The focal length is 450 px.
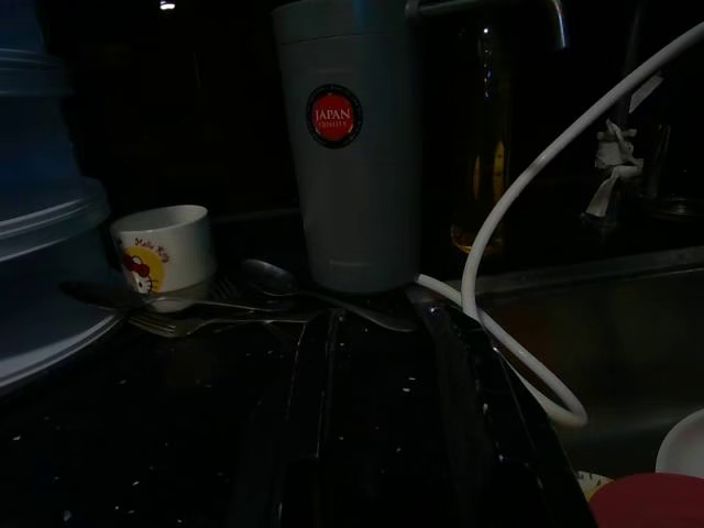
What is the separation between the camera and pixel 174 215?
425 millimetres

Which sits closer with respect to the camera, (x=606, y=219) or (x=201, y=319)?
(x=201, y=319)

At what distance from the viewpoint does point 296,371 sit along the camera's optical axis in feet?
0.248

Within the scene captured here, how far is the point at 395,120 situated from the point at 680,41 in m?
0.212

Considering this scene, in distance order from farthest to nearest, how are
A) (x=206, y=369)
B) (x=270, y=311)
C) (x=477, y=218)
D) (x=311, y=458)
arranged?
(x=477, y=218) > (x=270, y=311) > (x=206, y=369) > (x=311, y=458)

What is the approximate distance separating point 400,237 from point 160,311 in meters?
0.220

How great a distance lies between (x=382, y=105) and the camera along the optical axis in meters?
0.342

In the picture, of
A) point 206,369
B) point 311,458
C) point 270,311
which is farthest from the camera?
point 270,311

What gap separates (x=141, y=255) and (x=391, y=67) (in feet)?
0.824

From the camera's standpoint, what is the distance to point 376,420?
0.261 metres

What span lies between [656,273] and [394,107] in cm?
33.4

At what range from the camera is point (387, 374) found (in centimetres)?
30.2

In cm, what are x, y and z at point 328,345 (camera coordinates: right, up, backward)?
(-0.5, -1.6, -8.4)

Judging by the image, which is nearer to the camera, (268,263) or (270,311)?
(270,311)

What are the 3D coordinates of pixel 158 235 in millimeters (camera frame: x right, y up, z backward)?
(-161, 22, -368)

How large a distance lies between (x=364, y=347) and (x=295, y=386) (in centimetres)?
26.5

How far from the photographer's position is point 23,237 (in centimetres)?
29.4

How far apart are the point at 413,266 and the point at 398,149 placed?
0.112 m

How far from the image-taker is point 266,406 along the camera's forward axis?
71 millimetres

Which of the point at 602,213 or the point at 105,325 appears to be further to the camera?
the point at 602,213

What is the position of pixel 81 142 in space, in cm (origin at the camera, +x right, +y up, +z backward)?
(-26.0, 11.5, -42.6)

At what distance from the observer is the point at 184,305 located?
39.2cm

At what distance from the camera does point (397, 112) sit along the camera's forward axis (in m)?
0.350
